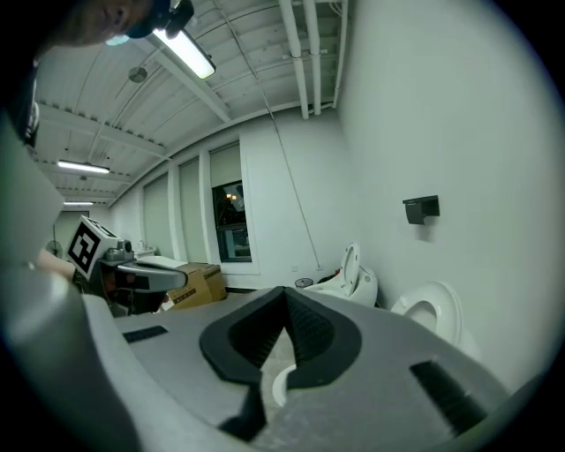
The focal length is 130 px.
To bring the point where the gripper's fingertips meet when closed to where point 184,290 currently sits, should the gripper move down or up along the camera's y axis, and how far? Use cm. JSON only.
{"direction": "down", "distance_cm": 57.5}

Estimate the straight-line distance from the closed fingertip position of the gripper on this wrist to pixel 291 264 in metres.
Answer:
1.759

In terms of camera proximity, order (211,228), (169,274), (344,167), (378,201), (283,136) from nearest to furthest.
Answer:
(169,274)
(378,201)
(344,167)
(283,136)
(211,228)

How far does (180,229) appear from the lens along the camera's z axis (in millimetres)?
2315

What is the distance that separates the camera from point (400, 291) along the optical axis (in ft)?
2.511

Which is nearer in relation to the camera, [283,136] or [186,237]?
[283,136]

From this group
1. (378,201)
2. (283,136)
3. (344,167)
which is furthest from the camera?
(283,136)

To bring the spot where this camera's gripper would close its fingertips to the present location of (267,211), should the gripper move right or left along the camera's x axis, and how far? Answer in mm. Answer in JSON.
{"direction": "left", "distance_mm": 246}

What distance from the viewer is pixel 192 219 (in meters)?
2.246

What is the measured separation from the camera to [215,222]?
7.404ft

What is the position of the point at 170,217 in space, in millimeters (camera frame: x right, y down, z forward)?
(-2356, -104, 2244)

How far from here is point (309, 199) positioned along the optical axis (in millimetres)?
1703

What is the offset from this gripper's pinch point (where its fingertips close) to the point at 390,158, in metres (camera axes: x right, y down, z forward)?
(0.762, -0.514, 0.645)

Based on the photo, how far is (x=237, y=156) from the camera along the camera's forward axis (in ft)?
6.824

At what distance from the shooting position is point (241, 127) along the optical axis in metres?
1.874

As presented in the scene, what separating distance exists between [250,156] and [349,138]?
139.9 cm

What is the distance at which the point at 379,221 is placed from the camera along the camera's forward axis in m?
1.089

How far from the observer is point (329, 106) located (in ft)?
4.738

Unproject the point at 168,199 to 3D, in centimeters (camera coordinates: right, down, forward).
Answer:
(-246.7, -47.9, 225.2)

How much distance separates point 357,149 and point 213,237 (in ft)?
8.200

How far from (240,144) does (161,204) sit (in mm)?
2364

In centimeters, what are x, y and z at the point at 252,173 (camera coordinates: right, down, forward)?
(-48.7, -72.3, 185.4)

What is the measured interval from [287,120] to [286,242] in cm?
181.4

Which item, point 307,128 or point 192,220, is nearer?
point 307,128

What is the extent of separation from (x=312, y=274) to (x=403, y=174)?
1.520 meters

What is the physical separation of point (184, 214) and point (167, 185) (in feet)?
3.042
